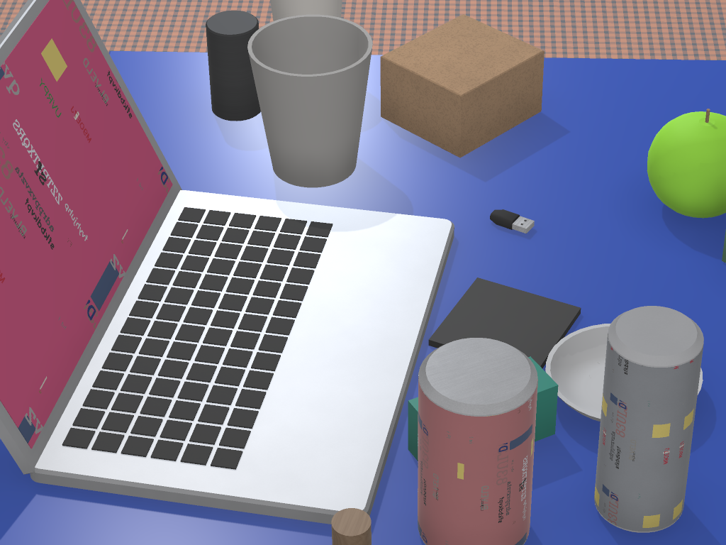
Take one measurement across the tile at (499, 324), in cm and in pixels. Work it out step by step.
Physical size ≈ 7.7 cm
Endpoints: (450, 310), (557, 342)
Size in the image = √((557 - 450)² + (342 - 310)²) = 112 px
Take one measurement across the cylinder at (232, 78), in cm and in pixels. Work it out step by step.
Physical size ≈ 8.6 cm
Endpoints: (231, 10), (234, 120)
Size in the image = √((234 - 231)² + (120 - 10)²) = 110 px
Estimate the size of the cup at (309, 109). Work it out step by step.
Physical size ≈ 12.9 cm
Endpoints: (309, 15), (309, 186)
Size in the image = 186 - 15 = 171 px
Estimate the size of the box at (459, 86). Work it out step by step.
Physical size ≈ 12.7 cm
Endpoints: (391, 121), (536, 47)
Size in the image = √((536 - 391)² + (121 - 47)²) = 163 px
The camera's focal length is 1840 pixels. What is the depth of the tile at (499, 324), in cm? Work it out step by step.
Depth = focal length · physical size / size in the image = 1840 · 7.7 / 112 = 126.5 cm
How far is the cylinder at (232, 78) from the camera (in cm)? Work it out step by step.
Depth = focal length · physical size / size in the image = 1840 · 8.6 / 110 = 143.9 cm
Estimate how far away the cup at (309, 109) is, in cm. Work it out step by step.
Depth = focal length · physical size / size in the image = 1840 · 12.9 / 171 = 138.8 cm
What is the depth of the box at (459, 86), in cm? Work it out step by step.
Depth = focal length · physical size / size in the image = 1840 · 12.7 / 163 = 143.4 cm
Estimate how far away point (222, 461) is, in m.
1.120
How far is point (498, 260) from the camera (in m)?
1.304
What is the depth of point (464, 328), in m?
1.234
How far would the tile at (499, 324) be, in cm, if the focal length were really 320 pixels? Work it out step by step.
Depth = focal length · physical size / size in the image = 320 · 7.7 / 112 = 22.0 cm
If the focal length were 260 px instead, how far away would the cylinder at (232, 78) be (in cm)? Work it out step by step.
Depth = focal length · physical size / size in the image = 260 · 8.6 / 110 = 20.3 cm
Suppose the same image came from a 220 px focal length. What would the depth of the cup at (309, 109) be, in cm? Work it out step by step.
Depth = focal length · physical size / size in the image = 220 · 12.9 / 171 = 16.6 cm
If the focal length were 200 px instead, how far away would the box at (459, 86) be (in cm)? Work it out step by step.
Depth = focal length · physical size / size in the image = 200 · 12.7 / 163 = 15.6 cm
